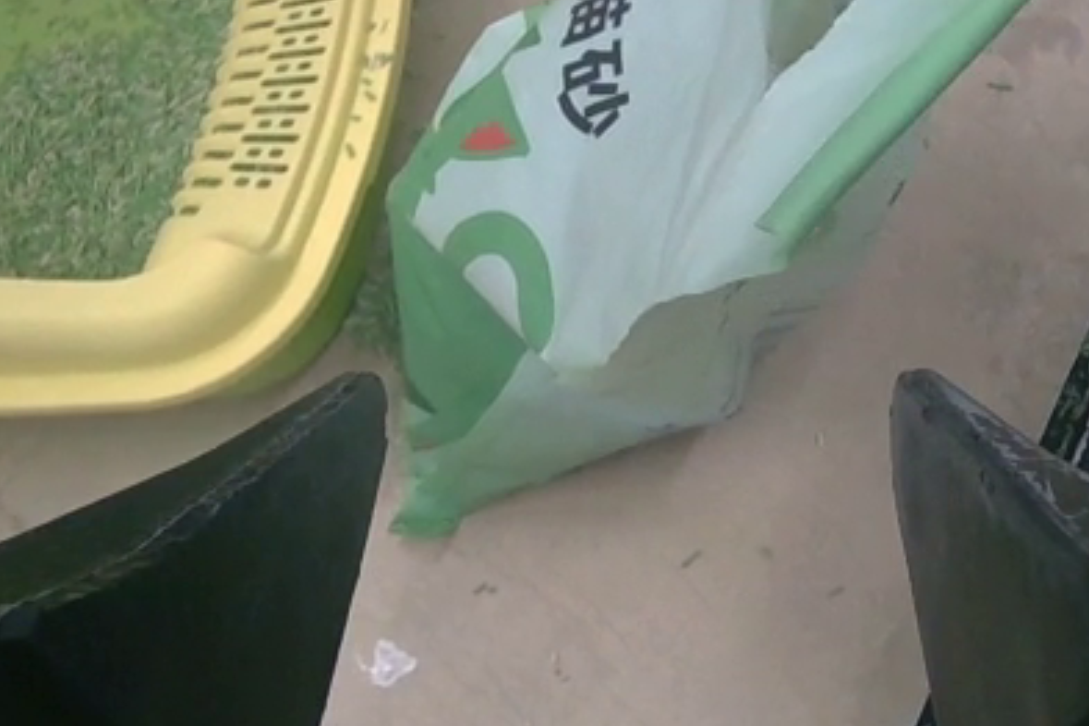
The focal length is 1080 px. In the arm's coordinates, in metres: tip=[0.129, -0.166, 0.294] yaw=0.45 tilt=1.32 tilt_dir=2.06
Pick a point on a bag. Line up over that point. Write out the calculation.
Bag: pixel (660, 162)
Where the gripper would land: (759, 639)
Error right in the image ≈ -0.012 m
Error up in the image ≈ 0.096 m
Image right, in the arm's axes = (cos(yaw), sin(yaw)) = (cos(0.45), sin(0.45)) = (0.900, 0.435)
Image up, in the arm's axes = (-sin(yaw), cos(yaw)) = (-0.435, 0.900)
Move = error right × image right + error up × image up = -0.012 × (0.900, 0.435) + 0.096 × (-0.435, 0.900) = (-0.053, 0.081) m
Goal = tip + move = (0.129, -0.166) + (-0.053, 0.081) = (0.076, -0.085) m
Distance to move = √((-0.053)² + 0.081²) = 0.097 m
Lined up before moving (within 0.02 m)? 0.097 ≥ 0.02, so no
